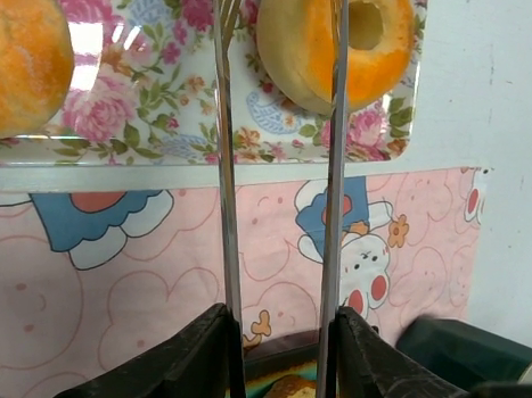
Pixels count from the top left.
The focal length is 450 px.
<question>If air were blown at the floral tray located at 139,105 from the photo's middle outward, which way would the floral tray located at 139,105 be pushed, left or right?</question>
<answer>left</answer>
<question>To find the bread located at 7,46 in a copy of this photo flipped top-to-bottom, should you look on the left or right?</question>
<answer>left</answer>
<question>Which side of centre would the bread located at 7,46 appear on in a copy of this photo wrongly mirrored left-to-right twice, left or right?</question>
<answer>left</answer>
